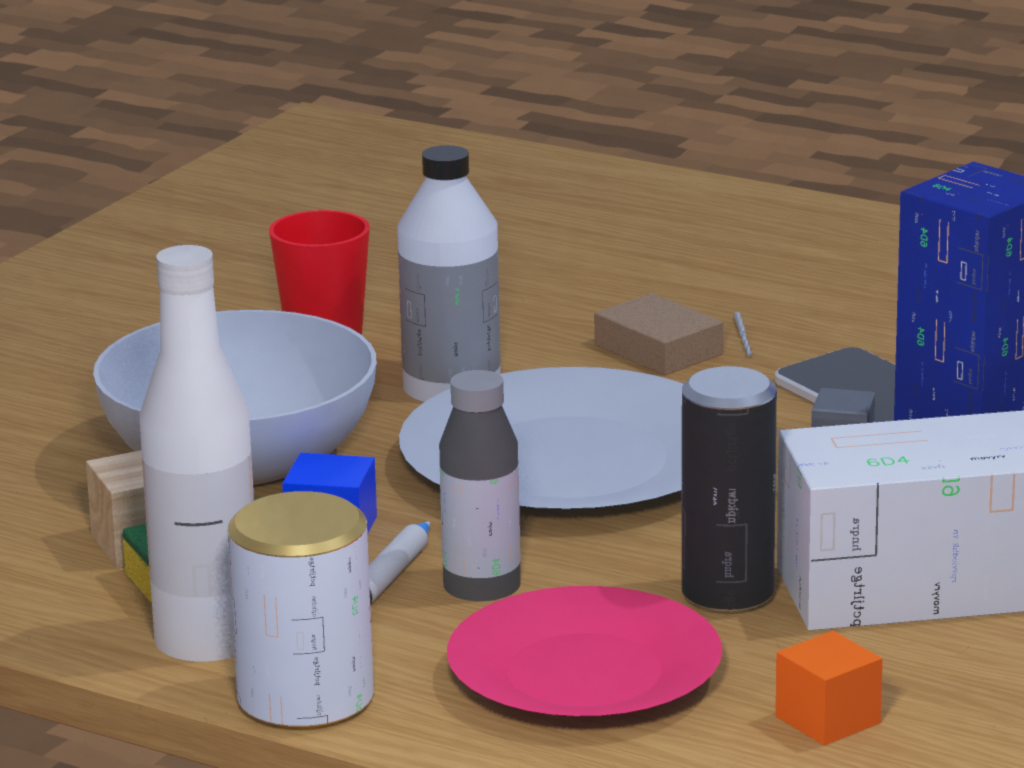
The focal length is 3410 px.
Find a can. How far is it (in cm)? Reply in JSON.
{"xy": [301, 610], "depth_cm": 179.3}
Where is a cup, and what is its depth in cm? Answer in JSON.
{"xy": [322, 264], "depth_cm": 221.8}
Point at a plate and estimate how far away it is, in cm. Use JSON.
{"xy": [575, 435], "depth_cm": 215.8}
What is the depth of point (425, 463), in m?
2.095
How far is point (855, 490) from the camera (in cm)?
188.8
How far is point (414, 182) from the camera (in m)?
2.599
